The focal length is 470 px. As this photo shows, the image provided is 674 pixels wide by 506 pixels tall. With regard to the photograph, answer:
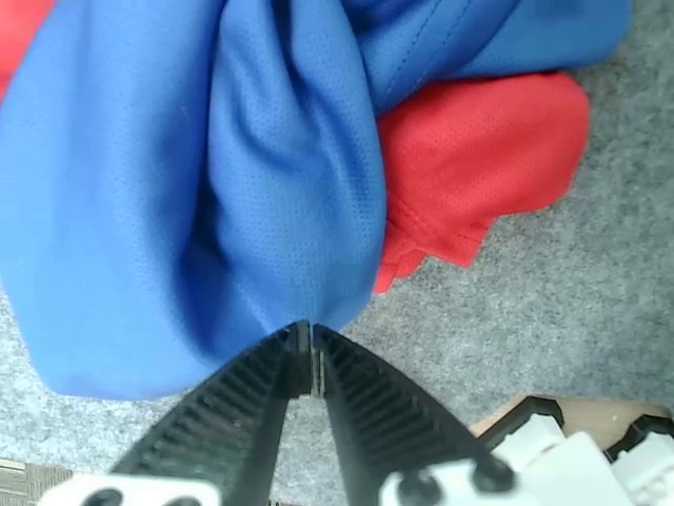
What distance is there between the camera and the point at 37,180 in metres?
0.126

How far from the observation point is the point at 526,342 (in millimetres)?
203

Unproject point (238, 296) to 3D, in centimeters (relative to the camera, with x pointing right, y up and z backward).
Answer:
(-2.7, -1.2, -13.2)

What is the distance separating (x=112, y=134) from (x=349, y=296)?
0.073m

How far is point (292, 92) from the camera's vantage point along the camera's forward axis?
11.4cm

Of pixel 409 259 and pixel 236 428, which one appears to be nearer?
pixel 236 428

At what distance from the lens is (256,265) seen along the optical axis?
12.6cm

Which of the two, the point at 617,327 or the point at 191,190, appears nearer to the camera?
the point at 191,190

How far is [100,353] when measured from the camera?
0.135m

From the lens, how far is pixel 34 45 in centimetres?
11.6

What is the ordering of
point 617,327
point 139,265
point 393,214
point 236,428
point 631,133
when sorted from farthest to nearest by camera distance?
point 617,327
point 631,133
point 393,214
point 139,265
point 236,428

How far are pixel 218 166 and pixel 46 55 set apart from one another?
4.8 cm

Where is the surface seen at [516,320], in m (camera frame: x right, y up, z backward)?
(0.076, -0.028, -0.200)

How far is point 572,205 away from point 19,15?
19.8 cm

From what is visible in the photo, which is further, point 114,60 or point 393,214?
point 393,214

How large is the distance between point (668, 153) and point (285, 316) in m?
0.154

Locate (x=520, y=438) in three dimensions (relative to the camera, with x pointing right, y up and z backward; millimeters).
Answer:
(84, -83, -217)

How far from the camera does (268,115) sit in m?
0.115

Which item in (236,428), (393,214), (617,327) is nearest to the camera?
(236,428)

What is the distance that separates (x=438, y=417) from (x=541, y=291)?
0.125 metres

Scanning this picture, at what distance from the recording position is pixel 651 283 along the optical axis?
0.194 m

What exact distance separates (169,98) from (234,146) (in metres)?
0.018

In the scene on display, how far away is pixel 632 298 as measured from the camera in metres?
0.197
